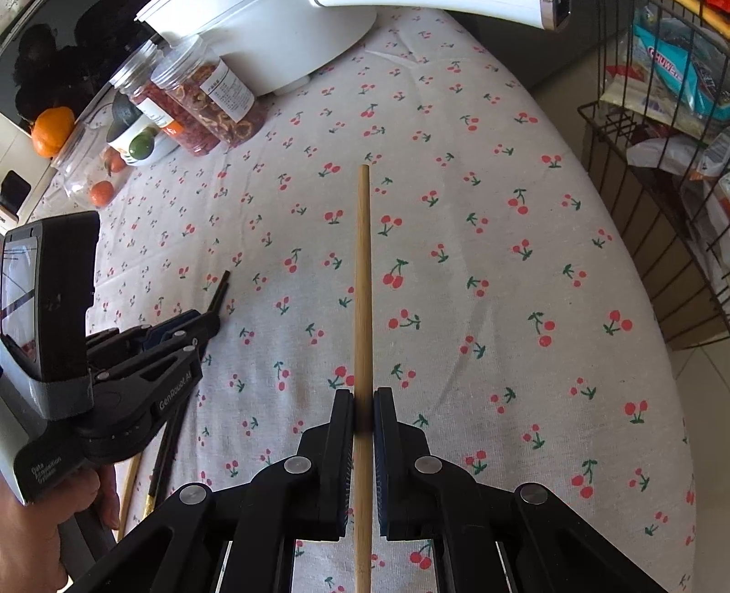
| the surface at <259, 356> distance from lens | 8.2 inches |
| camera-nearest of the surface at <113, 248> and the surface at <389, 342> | the surface at <389, 342> |
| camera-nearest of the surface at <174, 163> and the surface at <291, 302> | the surface at <291, 302> |
